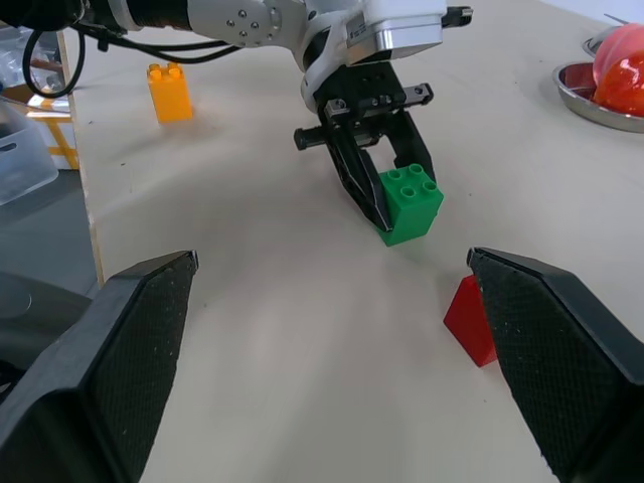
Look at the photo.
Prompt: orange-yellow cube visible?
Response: Yes

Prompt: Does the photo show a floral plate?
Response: No

